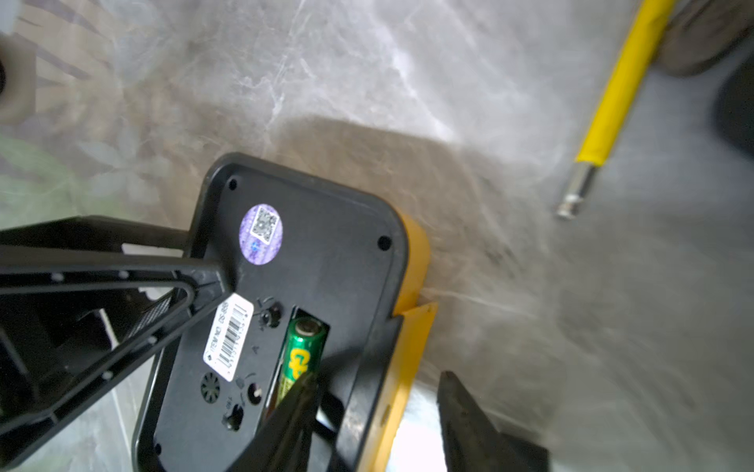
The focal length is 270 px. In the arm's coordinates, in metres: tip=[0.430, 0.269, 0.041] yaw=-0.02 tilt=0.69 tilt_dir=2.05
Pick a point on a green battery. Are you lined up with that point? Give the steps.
Green battery: pixel (299, 351)
Going straight down, the gripper lands at: (377, 386)
Gap right in the picture ≈ -0.024 m
Gap up in the picture ≈ 0.012 m
Picture right, in the arm's axes = (cos(yaw), sin(yaw)) = (cos(-0.02), sin(-0.02)) = (1.000, -0.020)
Picture up, in the arm's axes = (-sin(yaw), cos(yaw)) = (0.020, 1.000)
Move = gap right × picture right + gap up × picture up = -0.024 × (1.000, -0.020) + 0.012 × (0.020, 1.000) = (-0.024, 0.012) m
Target = tip + move = (0.430, 0.269) + (-0.024, 0.012) = (0.406, 0.281) m
Distance to move = √((-0.024)² + 0.012²) = 0.027 m
Lined up (within 0.02 m)? 0.027 ≥ 0.02, so no
